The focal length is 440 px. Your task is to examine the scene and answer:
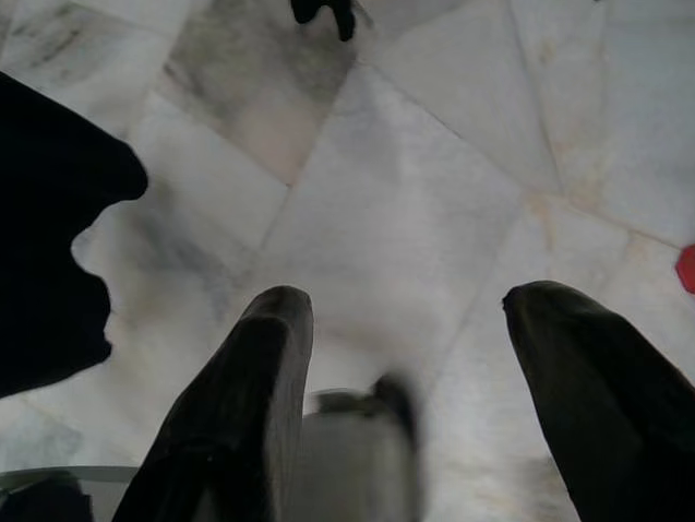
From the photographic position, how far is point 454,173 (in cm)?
62.7

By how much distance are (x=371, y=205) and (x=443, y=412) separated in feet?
1.034

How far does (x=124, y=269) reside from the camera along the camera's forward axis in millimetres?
721

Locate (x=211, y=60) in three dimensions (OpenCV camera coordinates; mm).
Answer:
(-223, -327, 708)

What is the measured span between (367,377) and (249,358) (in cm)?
59.1

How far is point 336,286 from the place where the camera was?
657mm

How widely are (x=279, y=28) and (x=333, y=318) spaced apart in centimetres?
45.8

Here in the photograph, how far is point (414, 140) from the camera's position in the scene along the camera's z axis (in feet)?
2.090

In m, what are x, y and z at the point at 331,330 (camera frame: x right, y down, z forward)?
(-0.024, 0.104, 0.658)

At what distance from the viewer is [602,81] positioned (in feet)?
1.993

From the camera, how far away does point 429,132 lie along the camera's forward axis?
0.635 metres

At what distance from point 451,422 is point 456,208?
30.7 cm

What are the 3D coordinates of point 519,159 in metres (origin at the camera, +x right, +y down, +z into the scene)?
(0.245, -0.143, 0.618)

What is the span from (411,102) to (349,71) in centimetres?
10.7

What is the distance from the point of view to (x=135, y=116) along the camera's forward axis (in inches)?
29.46

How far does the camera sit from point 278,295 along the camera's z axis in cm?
9.3

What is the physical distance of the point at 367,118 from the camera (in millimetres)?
650

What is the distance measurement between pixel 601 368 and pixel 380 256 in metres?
0.583
